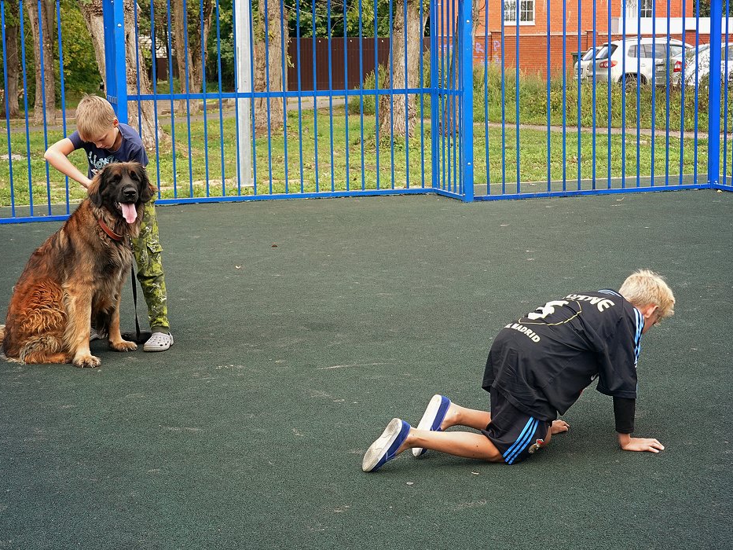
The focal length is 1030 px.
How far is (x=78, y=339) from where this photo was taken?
580 cm

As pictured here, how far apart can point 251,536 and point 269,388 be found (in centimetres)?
178

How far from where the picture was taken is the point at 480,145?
1998cm

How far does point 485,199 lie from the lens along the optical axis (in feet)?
41.6

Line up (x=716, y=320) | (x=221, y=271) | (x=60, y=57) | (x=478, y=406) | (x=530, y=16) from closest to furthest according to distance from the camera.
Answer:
(x=478, y=406), (x=716, y=320), (x=221, y=271), (x=60, y=57), (x=530, y=16)

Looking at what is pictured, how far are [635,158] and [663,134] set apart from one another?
3730 millimetres

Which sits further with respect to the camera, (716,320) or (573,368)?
(716,320)

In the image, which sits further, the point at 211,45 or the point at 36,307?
the point at 211,45

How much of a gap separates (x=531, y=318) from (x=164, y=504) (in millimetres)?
1675

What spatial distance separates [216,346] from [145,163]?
1179 mm

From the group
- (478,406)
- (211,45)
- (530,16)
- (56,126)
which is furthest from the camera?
(211,45)

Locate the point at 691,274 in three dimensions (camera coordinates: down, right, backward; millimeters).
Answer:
(-3, 2525, -7994)

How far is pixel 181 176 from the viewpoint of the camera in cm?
1618

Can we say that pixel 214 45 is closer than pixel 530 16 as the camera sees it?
No

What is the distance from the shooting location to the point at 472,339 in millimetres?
6227

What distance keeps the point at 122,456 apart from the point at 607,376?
2.07 meters

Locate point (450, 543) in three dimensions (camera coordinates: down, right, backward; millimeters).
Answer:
(922, 289, -3529)

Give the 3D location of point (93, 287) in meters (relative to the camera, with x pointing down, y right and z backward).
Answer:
(0.07, -1.54, -5.78)

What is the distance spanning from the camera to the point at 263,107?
2374 centimetres

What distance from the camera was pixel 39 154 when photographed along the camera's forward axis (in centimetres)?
1927

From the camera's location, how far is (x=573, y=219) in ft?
35.8

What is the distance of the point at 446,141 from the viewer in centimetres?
1323

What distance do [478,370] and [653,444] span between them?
4.54ft
